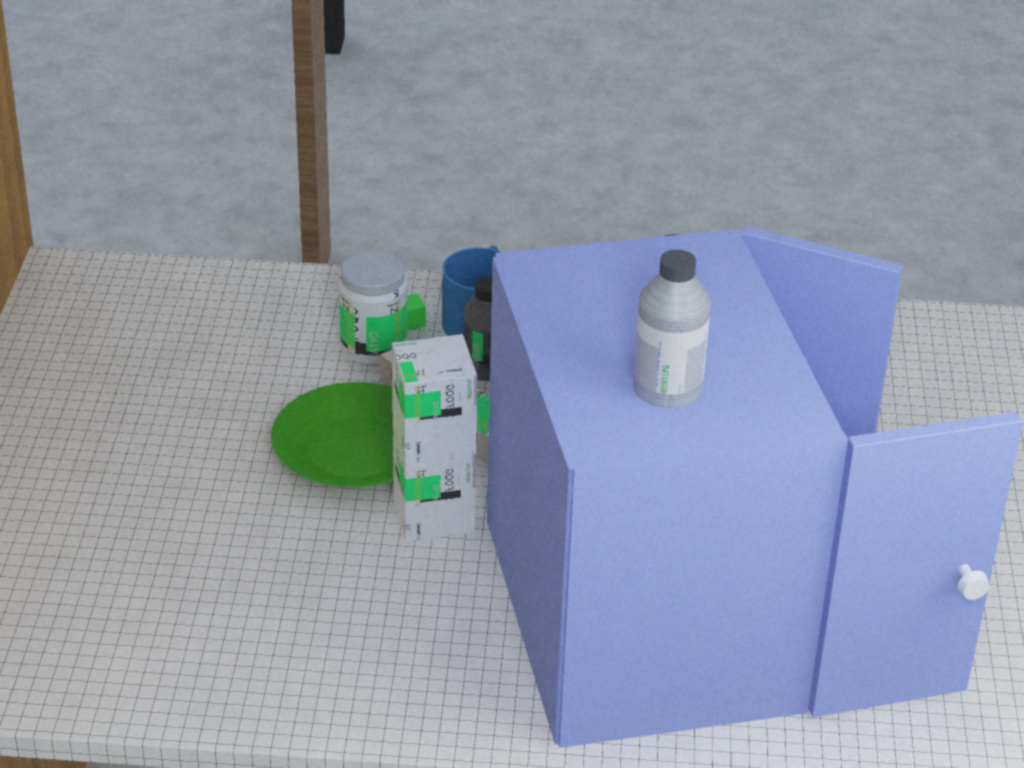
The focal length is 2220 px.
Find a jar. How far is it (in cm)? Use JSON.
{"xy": [372, 305], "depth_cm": 242.0}
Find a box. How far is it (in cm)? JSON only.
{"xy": [434, 437], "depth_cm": 217.1}
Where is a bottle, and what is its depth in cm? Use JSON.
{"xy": [672, 334], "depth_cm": 185.1}
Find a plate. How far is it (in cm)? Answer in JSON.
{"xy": [338, 434], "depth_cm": 237.3}
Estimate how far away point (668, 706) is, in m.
2.025
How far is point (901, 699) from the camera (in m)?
2.079
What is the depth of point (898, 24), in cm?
488.5
